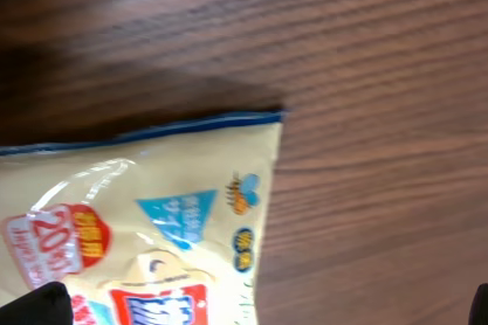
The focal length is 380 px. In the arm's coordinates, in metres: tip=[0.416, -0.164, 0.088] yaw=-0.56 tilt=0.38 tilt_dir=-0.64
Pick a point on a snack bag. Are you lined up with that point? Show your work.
Snack bag: pixel (123, 216)
Going straight down, the gripper lands at: (197, 180)
Error right in the picture ≈ -0.030 m
Error up in the picture ≈ -0.009 m
Picture right, in the arm's axes = (cos(yaw), sin(yaw)) = (cos(-0.56), sin(-0.56)) = (0.847, -0.531)
Picture up, in the arm's axes = (-sin(yaw), cos(yaw)) = (0.531, 0.847)
Move = error right * picture right + error up * picture up = -0.030 * (0.847, -0.531) + (-0.009) * (0.531, 0.847) = (-0.030, 0.008) m
Goal = tip + move = (0.416, -0.164) + (-0.030, 0.008) = (0.386, -0.156) m
Distance to move = sqrt((-0.030)^2 + 0.008^2) = 0.031 m
Lined up (within 0.02 m)? 0.031 >= 0.02, so no
